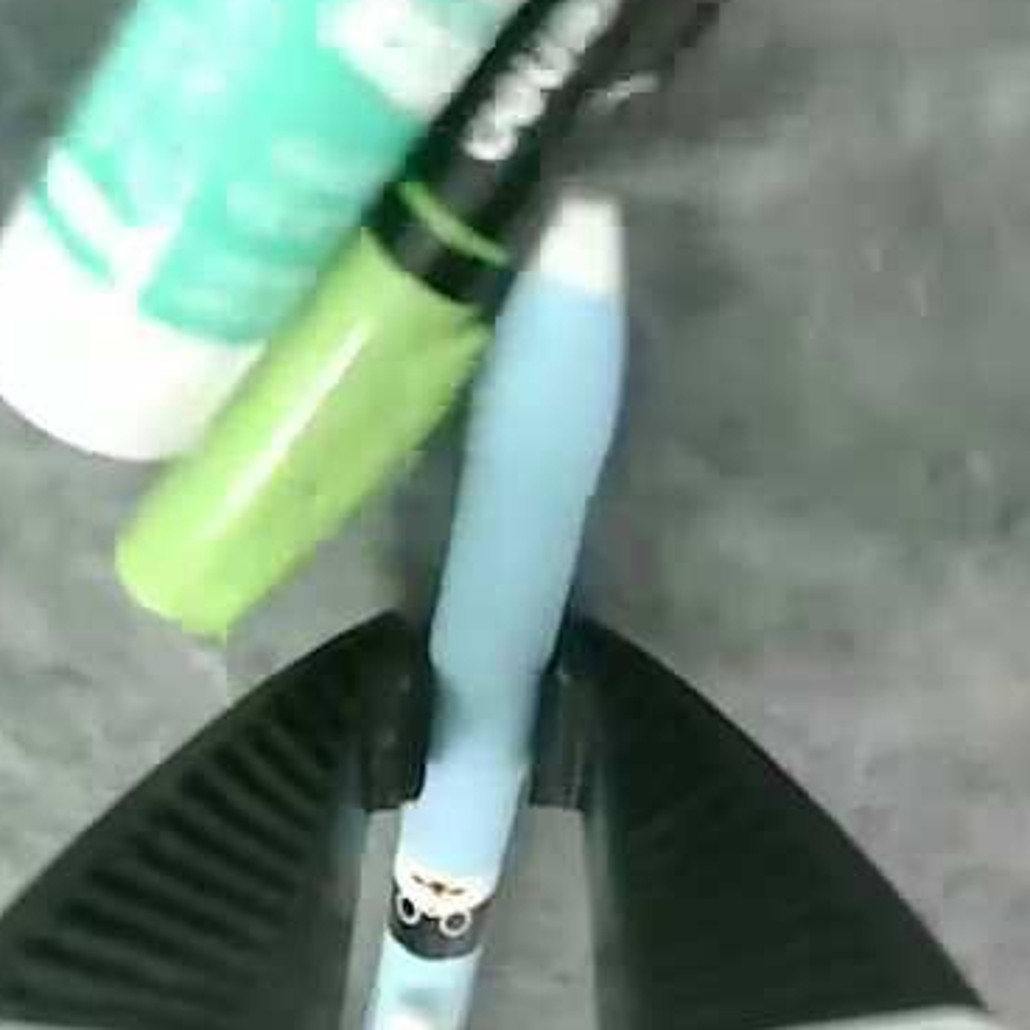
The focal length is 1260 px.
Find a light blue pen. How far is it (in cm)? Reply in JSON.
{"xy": [549, 387], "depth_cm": 10.3}
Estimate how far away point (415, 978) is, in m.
0.136
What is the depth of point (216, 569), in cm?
10.5
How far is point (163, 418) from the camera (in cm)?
9.6
